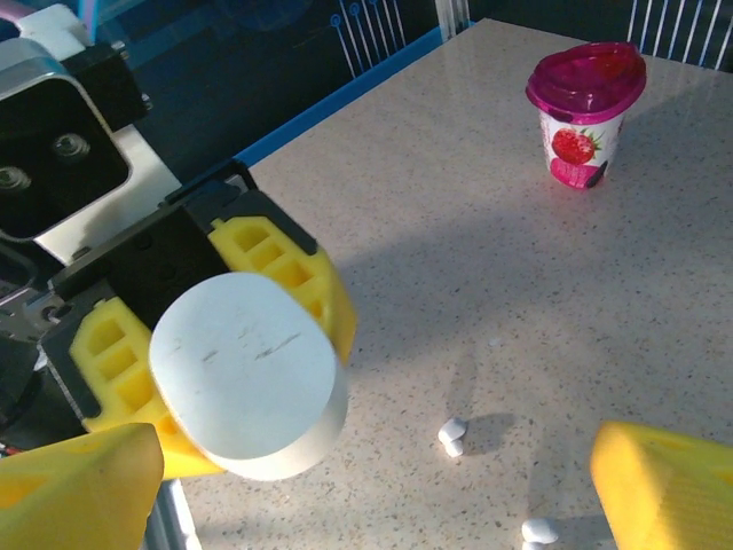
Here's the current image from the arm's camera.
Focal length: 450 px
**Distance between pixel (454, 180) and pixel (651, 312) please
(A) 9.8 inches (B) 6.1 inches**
(A) 9.8 inches

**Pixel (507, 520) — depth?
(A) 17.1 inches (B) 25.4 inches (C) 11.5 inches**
(C) 11.5 inches

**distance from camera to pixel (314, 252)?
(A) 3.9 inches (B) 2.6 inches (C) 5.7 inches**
(C) 5.7 inches

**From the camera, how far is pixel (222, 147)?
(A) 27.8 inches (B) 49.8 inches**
(A) 27.8 inches

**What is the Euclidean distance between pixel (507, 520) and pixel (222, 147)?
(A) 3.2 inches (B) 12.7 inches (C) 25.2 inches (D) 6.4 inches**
(C) 25.2 inches

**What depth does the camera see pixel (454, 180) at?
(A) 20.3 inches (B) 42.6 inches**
(A) 20.3 inches

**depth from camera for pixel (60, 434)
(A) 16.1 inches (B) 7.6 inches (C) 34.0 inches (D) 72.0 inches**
(A) 16.1 inches

